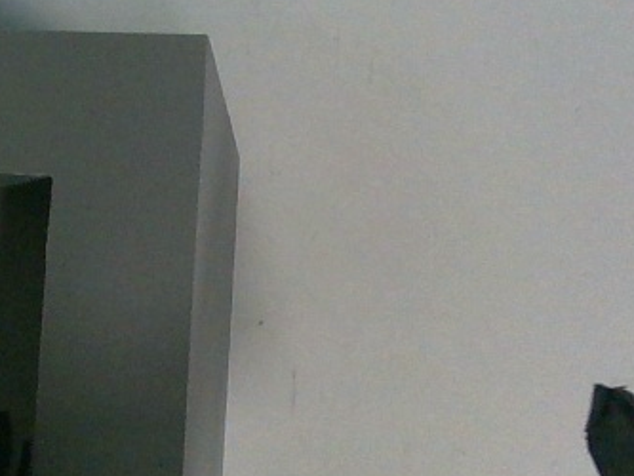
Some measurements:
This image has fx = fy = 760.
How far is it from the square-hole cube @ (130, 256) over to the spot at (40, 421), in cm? I get 2.5cm.
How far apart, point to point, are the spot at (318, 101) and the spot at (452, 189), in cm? Estimated: 3.8cm.
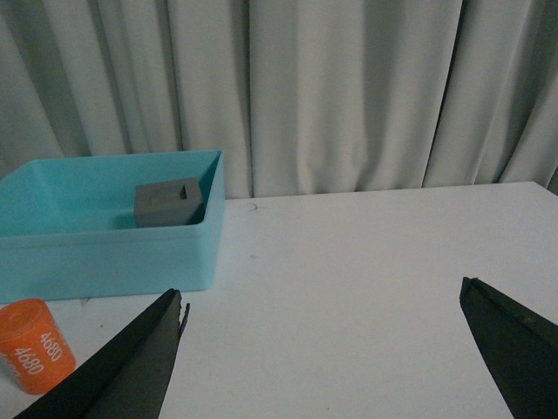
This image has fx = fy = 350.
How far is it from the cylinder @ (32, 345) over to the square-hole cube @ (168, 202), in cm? I get 22.3cm.
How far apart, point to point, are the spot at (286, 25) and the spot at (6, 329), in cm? Estimated: 47.0cm.
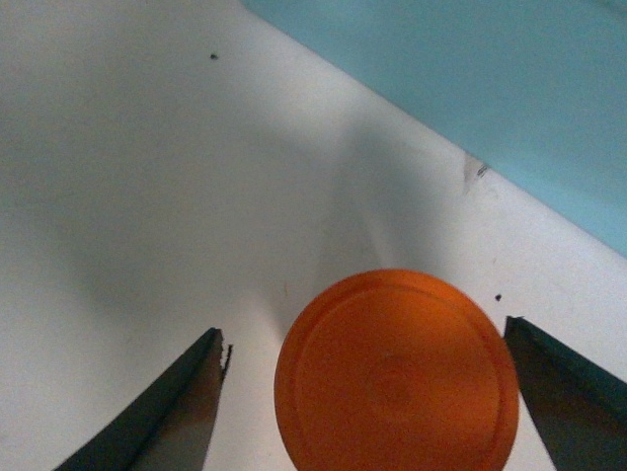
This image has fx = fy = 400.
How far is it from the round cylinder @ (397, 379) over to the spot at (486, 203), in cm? I get 12.0cm.
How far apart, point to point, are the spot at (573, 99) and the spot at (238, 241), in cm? Estimated: 12.4cm.
